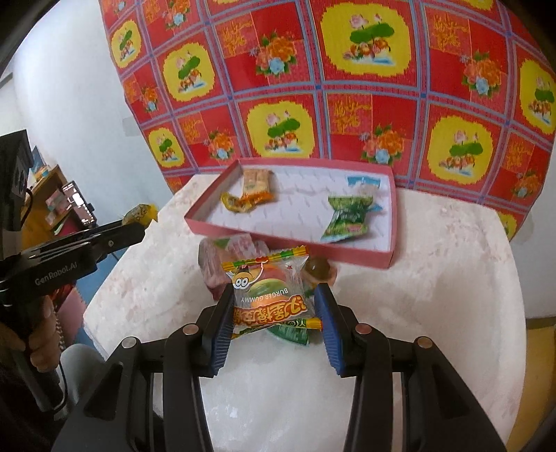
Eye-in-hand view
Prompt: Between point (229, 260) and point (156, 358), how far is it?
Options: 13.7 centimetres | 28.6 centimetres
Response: 13.7 centimetres

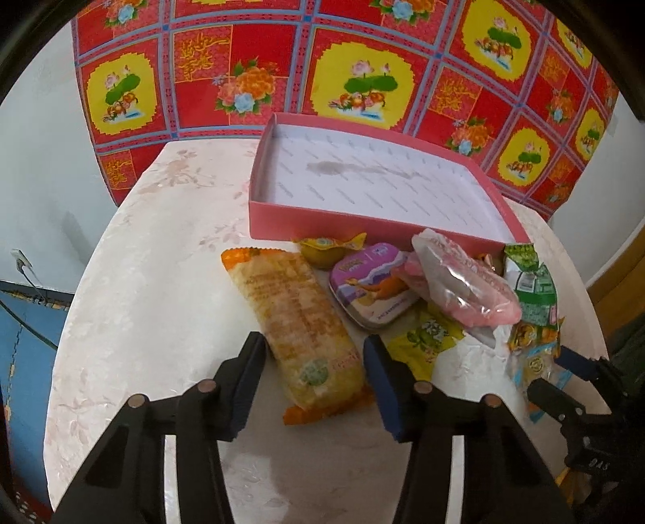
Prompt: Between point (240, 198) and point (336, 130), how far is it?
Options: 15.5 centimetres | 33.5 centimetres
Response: 15.5 centimetres

